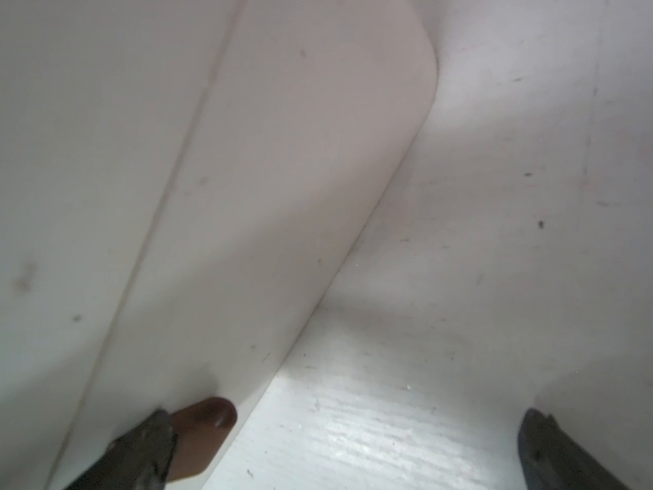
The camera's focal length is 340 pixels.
Which way, and how far, should the hand shift sideways to be centered on the lowest handle seen at (x=207, y=433) (inches)?
=> left: 1.6 in
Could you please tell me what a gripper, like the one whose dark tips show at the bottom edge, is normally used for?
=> Grasping and holding things.
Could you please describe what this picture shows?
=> It shows a close-up of a pale panel with a small brown, rounded piece on it, next to a scuffed whitish surface.
